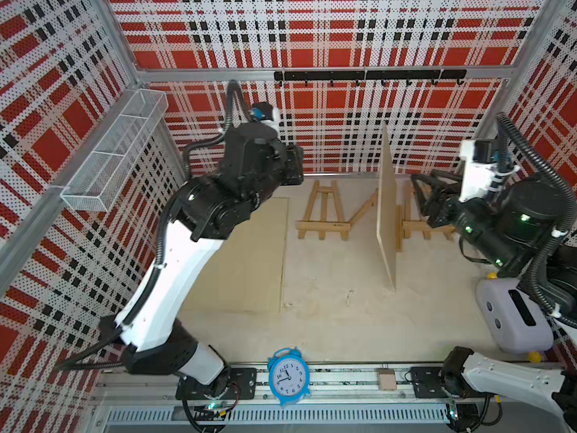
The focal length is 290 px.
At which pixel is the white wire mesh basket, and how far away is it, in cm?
(103, 176), 71.9 cm
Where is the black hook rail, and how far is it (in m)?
(383, 75), 0.902 m
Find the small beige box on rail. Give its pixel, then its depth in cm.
(387, 381), 74.9 cm
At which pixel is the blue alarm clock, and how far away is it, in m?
(289, 377), 0.735 m
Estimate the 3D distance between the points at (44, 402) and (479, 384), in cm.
91.6
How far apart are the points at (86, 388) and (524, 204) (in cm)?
100.2
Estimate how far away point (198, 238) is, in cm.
37.0
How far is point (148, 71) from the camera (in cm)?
90.0
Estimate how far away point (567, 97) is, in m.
0.75
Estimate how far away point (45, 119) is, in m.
0.62
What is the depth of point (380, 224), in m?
0.68
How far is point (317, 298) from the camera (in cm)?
90.1
